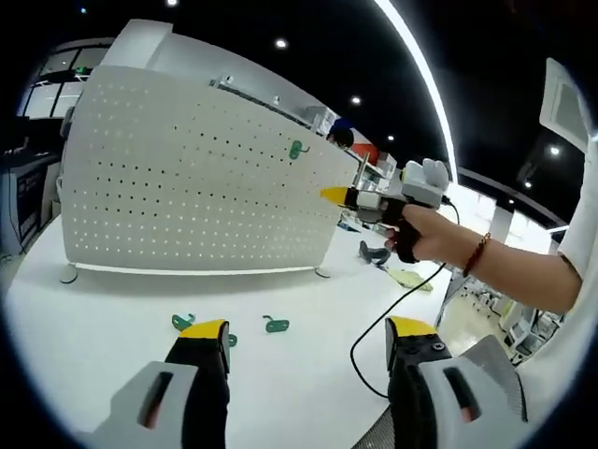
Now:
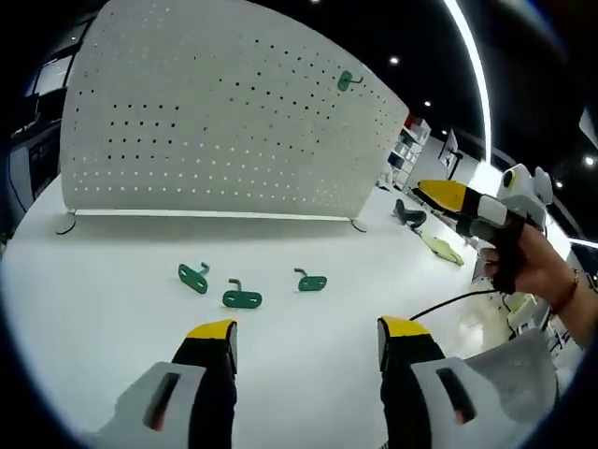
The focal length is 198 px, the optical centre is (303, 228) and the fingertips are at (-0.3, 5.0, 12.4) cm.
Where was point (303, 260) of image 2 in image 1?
[270, 307]
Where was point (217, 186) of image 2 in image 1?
[197, 249]
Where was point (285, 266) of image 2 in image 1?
[255, 313]
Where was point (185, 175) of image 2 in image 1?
[170, 240]
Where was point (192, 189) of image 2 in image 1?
[177, 252]
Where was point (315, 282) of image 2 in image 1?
[279, 325]
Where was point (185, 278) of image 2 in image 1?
[178, 325]
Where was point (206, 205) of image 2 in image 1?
[189, 265]
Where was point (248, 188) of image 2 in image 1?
[222, 249]
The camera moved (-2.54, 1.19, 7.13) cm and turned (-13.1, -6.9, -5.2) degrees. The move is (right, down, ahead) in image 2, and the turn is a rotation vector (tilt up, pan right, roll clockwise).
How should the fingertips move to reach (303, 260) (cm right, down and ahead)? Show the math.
Same point in image 1: (270, 307)
Lens distortion: too large to triangulate
Estimated depth ≈ 32.8 cm
Right of the camera = (x - centre x) × depth / focal length = (303 - 303) × 32.8 / 198 = 0.0 cm
Down from the camera = (y - centre y) × depth / focal length = (260 - 228) × 32.8 / 198 = 5.3 cm
Offset = (right, down, depth) - fingertips = (0.0, 5.3, 32.8) - (-0.3, 5.0, 12.4) = (0.3, 0.3, 20.4) cm
Would closing now pinch that exact spot? no
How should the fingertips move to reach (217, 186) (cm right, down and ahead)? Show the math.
Same point in image 1: (197, 249)
Lens distortion: too large to triangulate
Estimated depth ≈ 30.5 cm
Right of the camera ≈ -14.6 cm
Down from the camera ≈ -7.1 cm
Offset = (right, down, depth) - fingertips = (-14.6, -7.1, 30.5) - (-0.3, 5.0, 12.4) = (-14.3, -12.1, 18.1) cm
Would closing now pinch that exact spot? no
